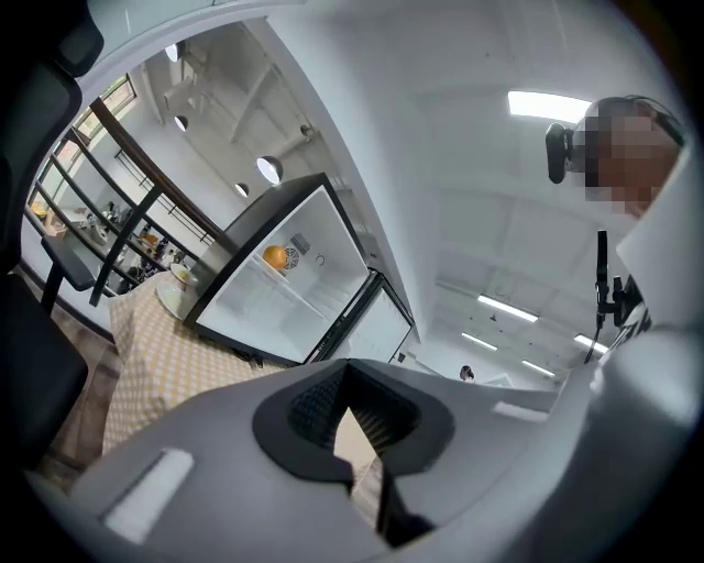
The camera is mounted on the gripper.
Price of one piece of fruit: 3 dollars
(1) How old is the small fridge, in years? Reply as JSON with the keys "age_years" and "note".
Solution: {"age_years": null, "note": "The fridge's age can't be told from the photo."}
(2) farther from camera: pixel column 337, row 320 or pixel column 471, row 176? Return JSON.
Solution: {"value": "pixel column 471, row 176"}
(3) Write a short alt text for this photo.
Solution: A wide-angle wrist-camera view of a gripper in front of a small open fridge on a checked tablecloth.
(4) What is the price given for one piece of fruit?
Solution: The given price for one piece of fruit is 3 dollars.
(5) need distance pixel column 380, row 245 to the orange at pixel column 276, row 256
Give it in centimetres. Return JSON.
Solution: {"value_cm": 193.4}
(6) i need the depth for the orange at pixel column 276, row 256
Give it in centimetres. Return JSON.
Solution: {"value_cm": 40.8}
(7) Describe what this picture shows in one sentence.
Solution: A fisheye view over a grey gripper shows an open mini fridge with a round orange item inside, standing on a checked cloth in a bright white room, with a person wearing head-mounted gear at the right.
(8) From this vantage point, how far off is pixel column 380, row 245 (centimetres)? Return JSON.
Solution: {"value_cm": 220.4}
